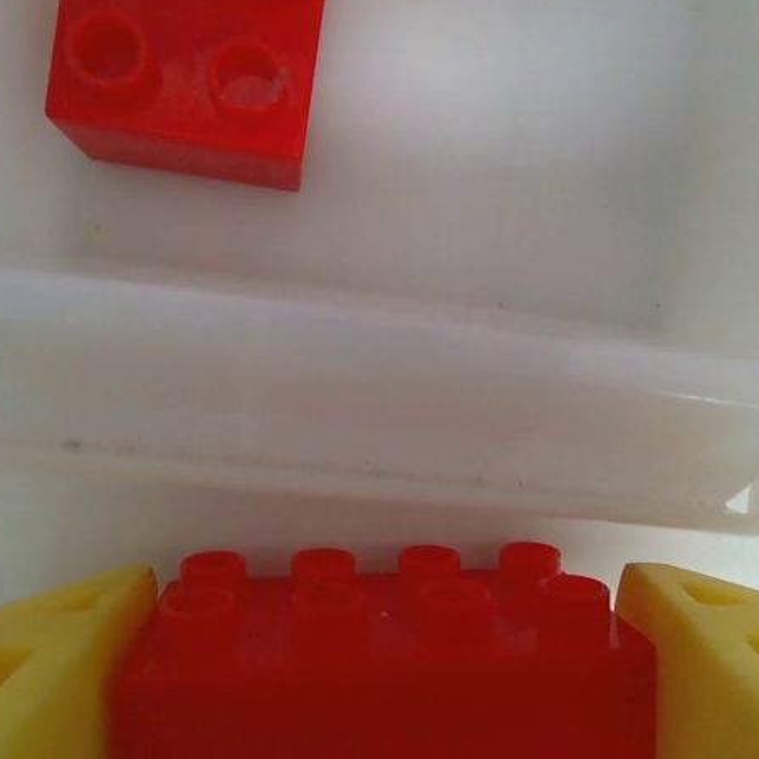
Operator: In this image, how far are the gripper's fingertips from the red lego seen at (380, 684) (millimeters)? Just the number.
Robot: 20
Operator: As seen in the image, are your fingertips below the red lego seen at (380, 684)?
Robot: No
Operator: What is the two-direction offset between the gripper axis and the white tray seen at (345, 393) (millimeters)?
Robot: left: 7, up: 21
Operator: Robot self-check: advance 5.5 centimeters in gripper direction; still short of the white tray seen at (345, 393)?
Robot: No
